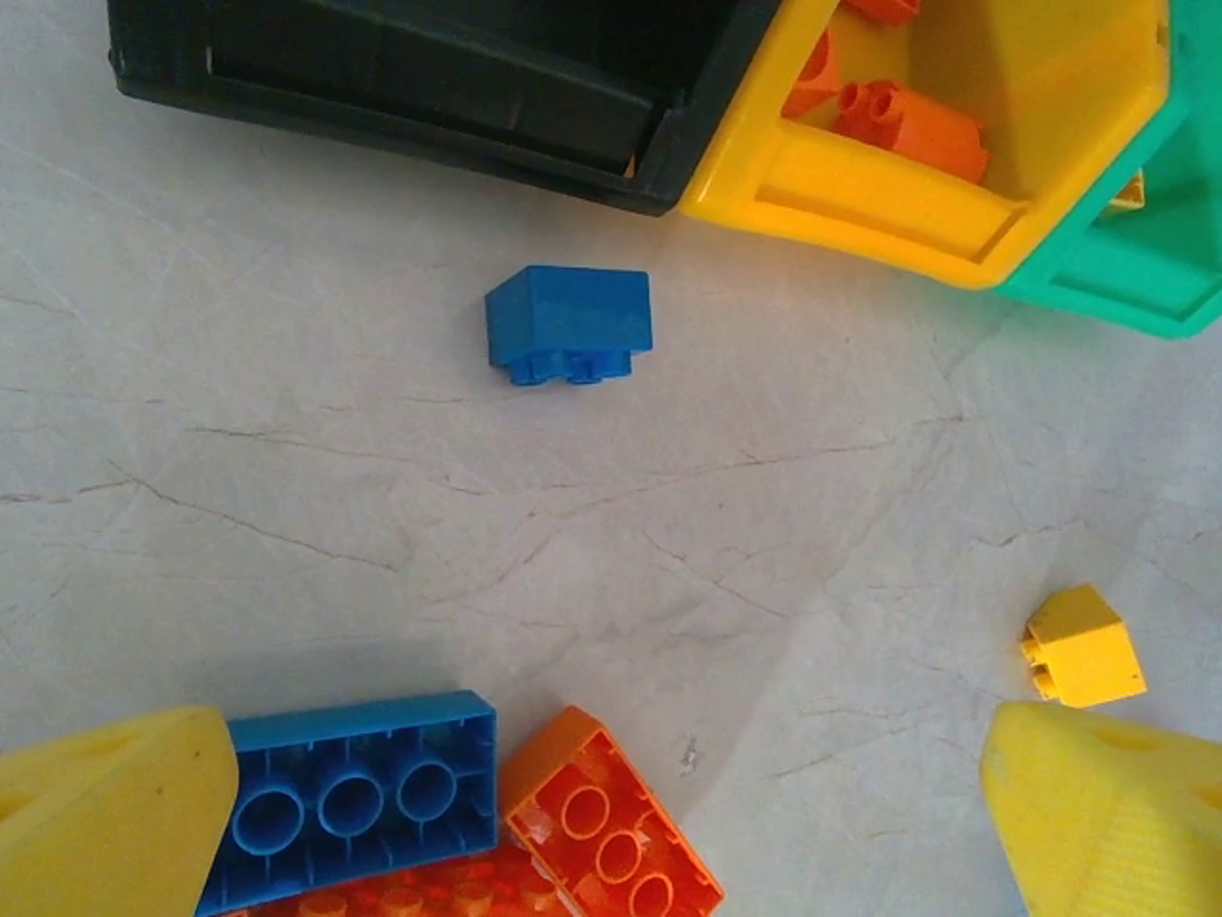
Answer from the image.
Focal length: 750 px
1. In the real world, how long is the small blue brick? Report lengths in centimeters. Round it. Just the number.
4
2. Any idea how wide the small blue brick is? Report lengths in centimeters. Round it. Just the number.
3
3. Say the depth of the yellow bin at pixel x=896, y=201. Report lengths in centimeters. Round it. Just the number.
20
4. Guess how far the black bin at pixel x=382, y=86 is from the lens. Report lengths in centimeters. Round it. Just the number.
15
